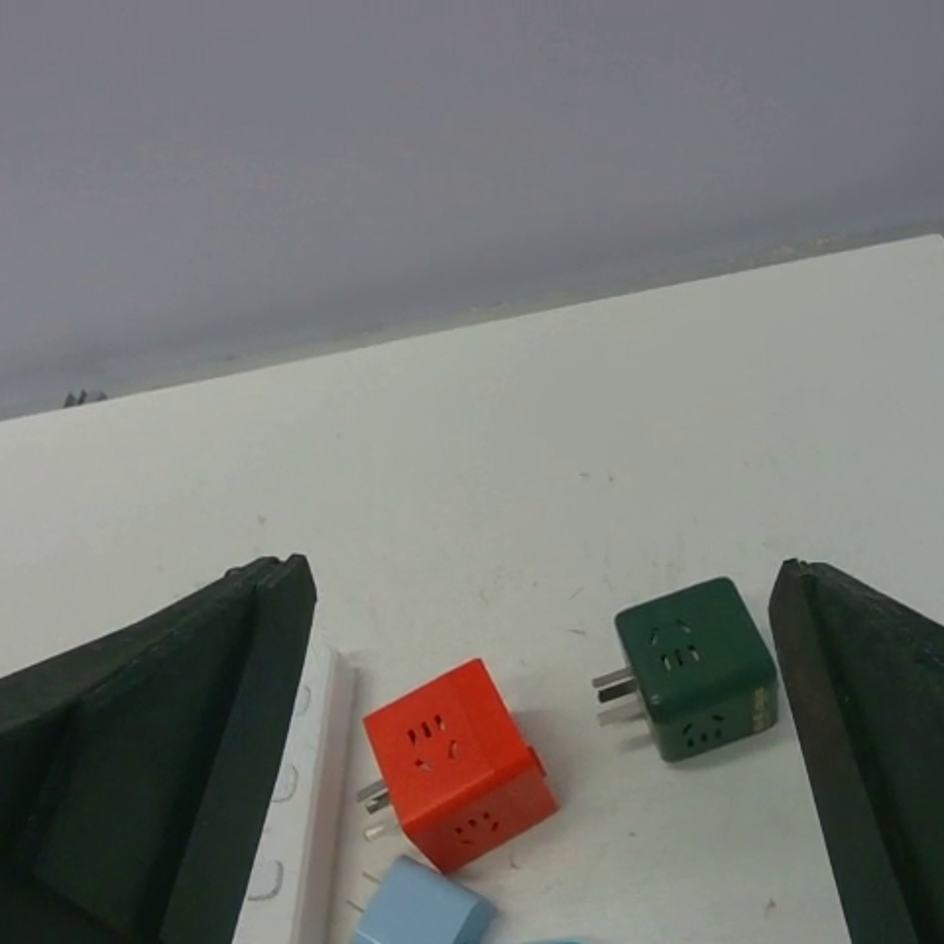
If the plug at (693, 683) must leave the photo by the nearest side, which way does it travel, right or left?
Right
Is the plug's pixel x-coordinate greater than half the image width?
Yes
